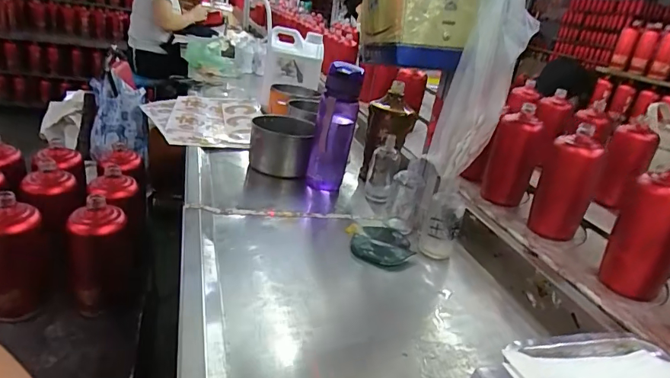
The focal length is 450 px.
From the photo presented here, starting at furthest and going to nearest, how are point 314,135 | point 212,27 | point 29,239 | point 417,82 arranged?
point 212,27 → point 417,82 → point 314,135 → point 29,239

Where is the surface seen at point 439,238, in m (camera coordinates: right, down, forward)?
(0.157, 0.075, 0.674)

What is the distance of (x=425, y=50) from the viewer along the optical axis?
1.940 feet

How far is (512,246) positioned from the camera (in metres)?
0.667

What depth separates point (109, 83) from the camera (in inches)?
45.46

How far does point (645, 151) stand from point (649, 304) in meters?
0.418

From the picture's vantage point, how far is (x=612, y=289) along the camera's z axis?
2.079 feet

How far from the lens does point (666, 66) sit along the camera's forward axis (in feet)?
5.049

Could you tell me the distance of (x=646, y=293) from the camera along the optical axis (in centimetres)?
60.6

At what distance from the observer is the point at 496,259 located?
701mm

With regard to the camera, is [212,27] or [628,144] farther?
[212,27]

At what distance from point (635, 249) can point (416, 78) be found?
71.8cm

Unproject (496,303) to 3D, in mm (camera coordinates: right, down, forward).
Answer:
(222, 157, 617)

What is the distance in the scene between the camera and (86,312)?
688mm

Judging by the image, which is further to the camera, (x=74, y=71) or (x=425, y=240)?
(x=74, y=71)

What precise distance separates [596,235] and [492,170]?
0.682 feet

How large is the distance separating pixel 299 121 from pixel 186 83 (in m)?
0.602

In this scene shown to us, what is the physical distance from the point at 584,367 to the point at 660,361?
92 millimetres

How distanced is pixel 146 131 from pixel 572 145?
3.159ft

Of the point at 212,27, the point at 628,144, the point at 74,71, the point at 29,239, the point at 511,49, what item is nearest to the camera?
the point at 511,49

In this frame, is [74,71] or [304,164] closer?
[304,164]

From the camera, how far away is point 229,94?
1.400 m

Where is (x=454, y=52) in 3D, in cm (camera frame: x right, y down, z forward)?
(15.6, -17.8, 58.8)
